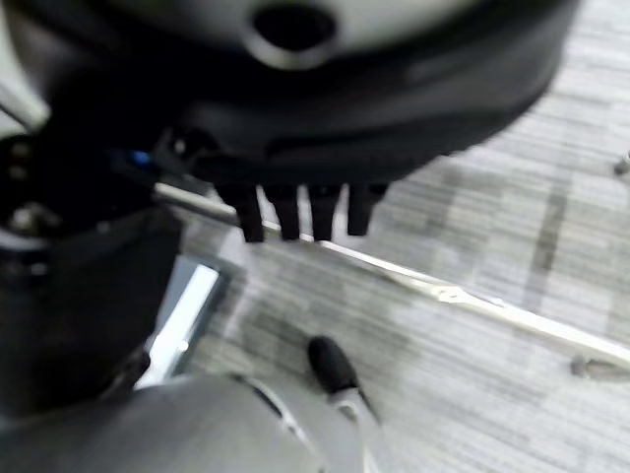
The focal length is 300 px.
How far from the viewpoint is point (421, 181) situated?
611 mm

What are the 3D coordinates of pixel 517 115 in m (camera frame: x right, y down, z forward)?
(0.036, -0.023, 0.054)

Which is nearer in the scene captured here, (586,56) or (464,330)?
(464,330)

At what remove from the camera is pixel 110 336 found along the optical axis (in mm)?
74

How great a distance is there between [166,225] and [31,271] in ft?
0.091

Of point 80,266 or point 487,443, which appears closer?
point 80,266

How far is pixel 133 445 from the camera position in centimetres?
7.3

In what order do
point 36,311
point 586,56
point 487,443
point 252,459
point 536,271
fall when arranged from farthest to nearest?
point 586,56 → point 536,271 → point 487,443 → point 252,459 → point 36,311

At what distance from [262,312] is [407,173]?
0.541 metres

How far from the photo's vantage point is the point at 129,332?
77 millimetres

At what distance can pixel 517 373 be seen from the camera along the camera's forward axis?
47.6 cm

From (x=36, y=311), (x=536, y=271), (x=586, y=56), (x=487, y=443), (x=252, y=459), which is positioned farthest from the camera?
(x=586, y=56)

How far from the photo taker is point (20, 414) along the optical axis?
69 millimetres

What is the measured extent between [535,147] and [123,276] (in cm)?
72.5

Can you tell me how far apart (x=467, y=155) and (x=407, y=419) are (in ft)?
1.657

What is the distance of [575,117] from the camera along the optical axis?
23.17 inches

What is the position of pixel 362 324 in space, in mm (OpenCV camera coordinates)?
(80, 141, 533)

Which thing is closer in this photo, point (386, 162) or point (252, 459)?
point (386, 162)

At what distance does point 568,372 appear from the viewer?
0.467 m

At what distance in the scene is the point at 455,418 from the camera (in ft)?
1.541

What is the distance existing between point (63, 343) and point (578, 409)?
2.074ft

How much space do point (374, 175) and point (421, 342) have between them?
50.4cm

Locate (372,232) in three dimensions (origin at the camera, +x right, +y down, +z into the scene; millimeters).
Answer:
(110, -27, 599)
